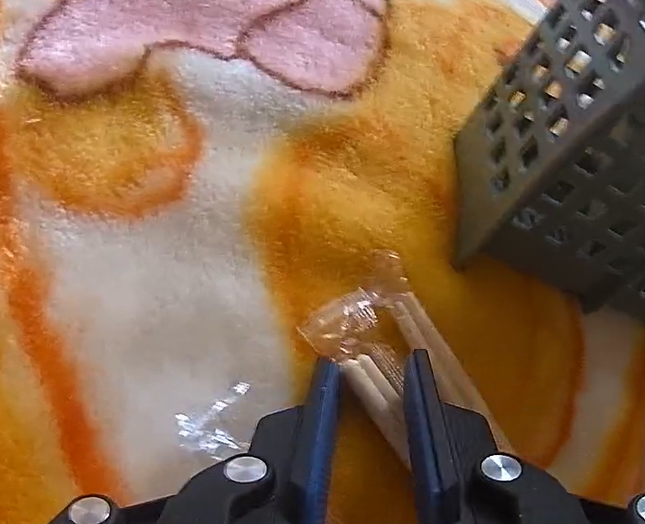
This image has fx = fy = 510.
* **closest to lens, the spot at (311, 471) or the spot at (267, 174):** the spot at (311, 471)
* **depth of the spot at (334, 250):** 14.2 cm
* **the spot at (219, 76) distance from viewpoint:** 15.7 cm
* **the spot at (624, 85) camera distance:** 9.8 cm
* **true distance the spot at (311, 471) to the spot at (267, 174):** 9.1 cm
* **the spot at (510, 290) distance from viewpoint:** 16.0 cm
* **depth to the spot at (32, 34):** 13.9 cm
